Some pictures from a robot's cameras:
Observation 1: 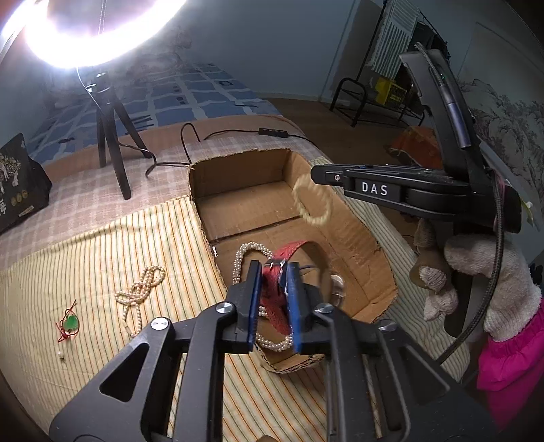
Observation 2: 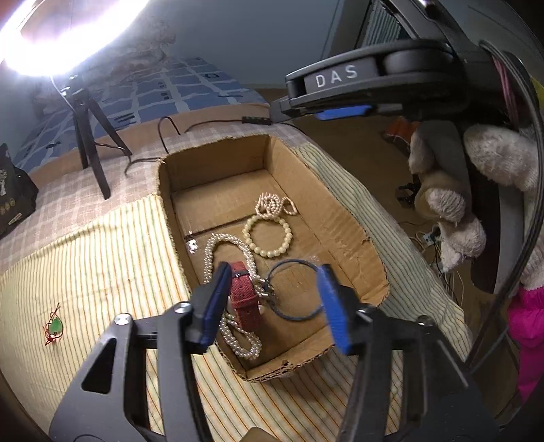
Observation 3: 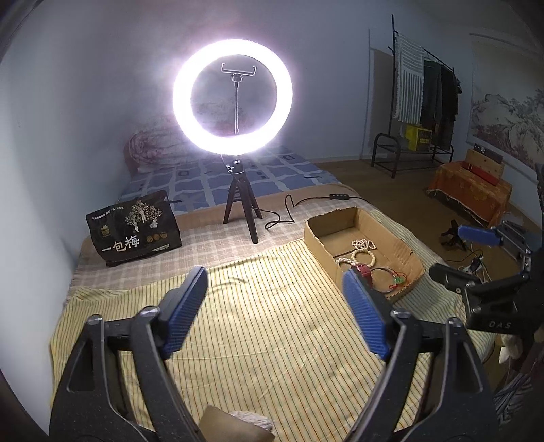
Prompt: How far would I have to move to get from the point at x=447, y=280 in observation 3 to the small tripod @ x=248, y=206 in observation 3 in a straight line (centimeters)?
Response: Estimated: 44.1 cm.

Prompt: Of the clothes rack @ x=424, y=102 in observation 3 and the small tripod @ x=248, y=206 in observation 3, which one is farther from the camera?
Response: The clothes rack is the more distant one.

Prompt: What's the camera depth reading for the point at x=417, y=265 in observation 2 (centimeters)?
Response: Its depth is about 27.1 cm.

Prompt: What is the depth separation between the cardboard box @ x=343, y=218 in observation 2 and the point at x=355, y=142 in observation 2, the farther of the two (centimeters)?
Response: Something like 98.4 cm.

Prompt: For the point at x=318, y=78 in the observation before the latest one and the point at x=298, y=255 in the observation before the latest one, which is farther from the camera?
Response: The point at x=298, y=255 in the observation before the latest one sits farther back.

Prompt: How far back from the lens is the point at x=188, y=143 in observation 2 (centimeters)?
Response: About 35.4 cm from the camera.

